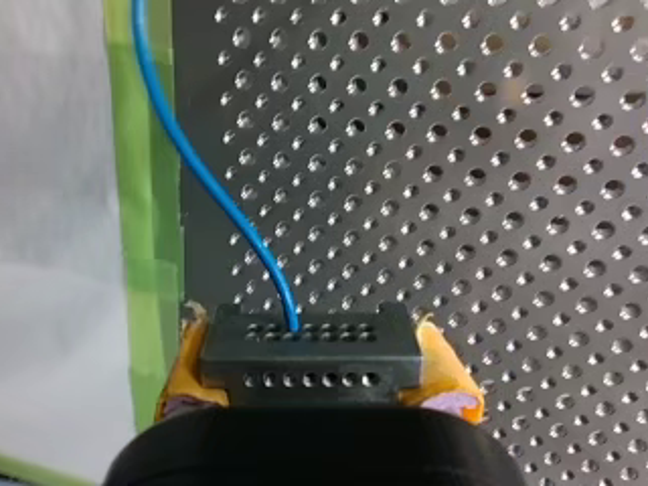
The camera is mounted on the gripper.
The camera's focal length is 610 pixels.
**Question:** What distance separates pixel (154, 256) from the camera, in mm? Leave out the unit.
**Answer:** 378

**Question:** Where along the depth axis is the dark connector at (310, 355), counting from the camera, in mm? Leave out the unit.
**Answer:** 111

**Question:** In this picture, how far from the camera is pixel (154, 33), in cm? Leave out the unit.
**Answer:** 31.9

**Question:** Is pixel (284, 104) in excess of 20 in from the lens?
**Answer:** No.

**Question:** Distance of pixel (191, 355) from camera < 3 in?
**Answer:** No.

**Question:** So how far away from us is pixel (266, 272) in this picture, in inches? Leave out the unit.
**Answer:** 14.1

